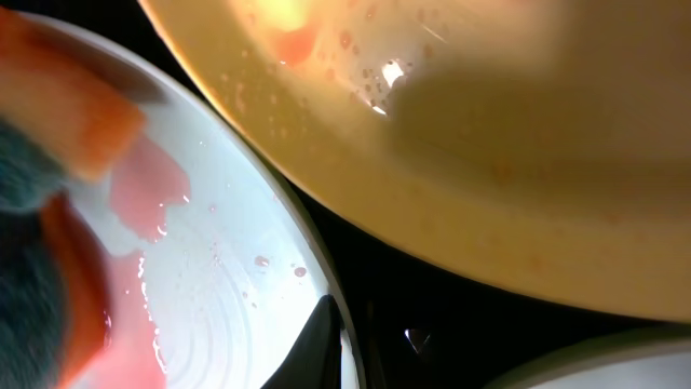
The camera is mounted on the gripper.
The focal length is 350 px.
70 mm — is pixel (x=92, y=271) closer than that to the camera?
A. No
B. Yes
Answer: A
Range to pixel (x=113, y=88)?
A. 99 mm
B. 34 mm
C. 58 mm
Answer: A
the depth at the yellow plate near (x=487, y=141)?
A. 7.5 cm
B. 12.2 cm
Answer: A
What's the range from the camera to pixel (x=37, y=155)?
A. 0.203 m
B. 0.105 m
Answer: B
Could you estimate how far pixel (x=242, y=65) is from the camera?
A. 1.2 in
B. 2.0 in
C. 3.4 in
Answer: C
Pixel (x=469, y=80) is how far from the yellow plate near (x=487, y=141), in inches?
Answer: 0.5 in
